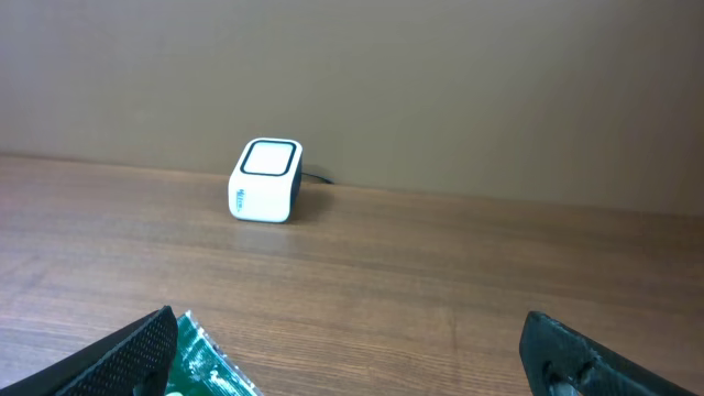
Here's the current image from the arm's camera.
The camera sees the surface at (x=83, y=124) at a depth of 66 centimeters.
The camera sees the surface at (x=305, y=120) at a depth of 60 centimeters.
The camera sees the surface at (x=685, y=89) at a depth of 51 centimeters.
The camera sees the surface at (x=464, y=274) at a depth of 42 centimeters.
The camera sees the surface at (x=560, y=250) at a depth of 48 centimeters.
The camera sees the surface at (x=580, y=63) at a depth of 51 centimeters.
